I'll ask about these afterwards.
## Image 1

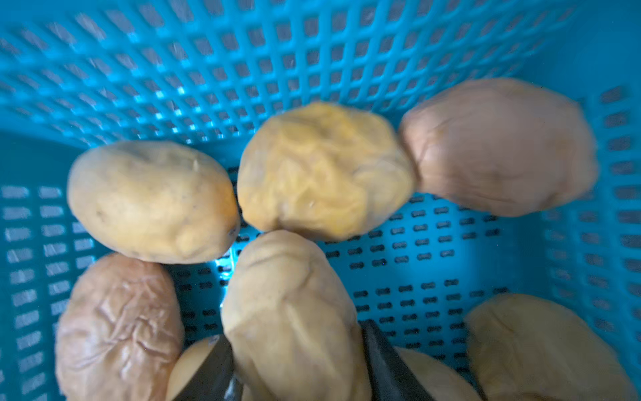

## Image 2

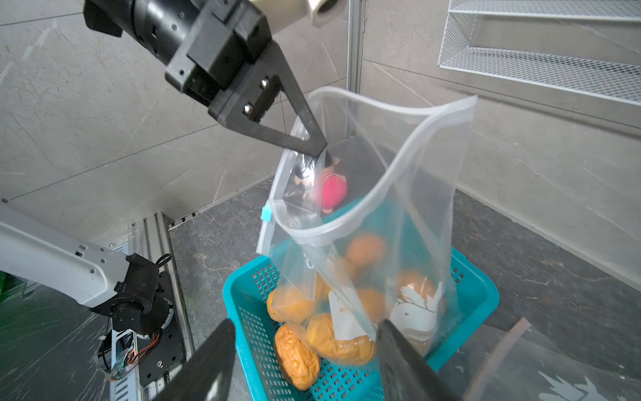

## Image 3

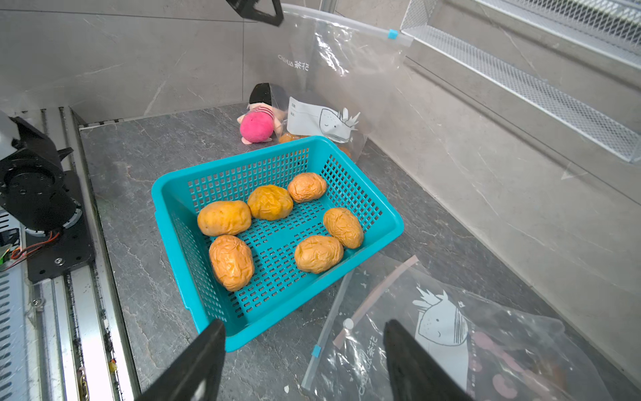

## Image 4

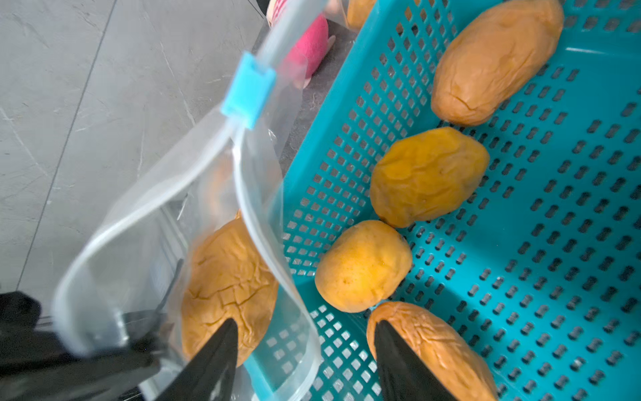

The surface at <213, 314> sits 100mm from the camera.
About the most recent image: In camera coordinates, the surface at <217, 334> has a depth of 74mm.
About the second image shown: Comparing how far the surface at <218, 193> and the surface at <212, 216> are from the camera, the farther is the surface at <218, 193>.
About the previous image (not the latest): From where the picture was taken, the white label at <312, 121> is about 469mm away.
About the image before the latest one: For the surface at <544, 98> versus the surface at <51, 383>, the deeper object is the surface at <544, 98>.
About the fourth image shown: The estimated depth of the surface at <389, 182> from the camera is 179mm.
